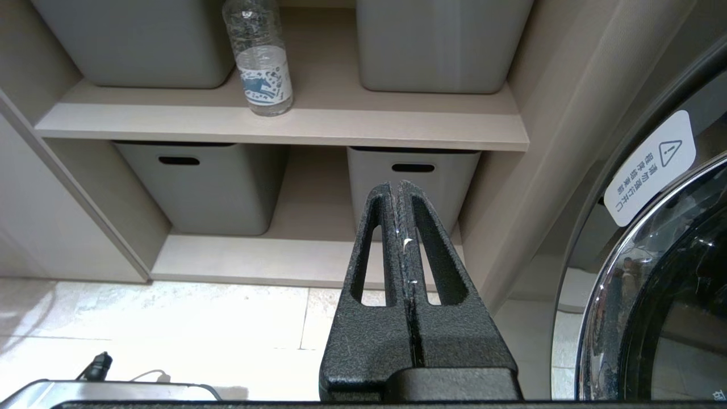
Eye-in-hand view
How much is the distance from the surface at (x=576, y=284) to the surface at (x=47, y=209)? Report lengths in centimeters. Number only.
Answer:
83.9
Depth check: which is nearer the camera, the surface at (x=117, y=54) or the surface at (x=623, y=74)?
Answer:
surface at (x=623, y=74)
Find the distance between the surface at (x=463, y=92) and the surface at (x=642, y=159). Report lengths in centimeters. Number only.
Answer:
33.7
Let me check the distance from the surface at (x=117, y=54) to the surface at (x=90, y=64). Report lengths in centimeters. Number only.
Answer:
5.5
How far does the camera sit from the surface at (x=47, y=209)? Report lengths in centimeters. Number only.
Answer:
65.8
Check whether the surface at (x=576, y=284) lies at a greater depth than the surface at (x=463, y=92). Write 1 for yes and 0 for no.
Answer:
0
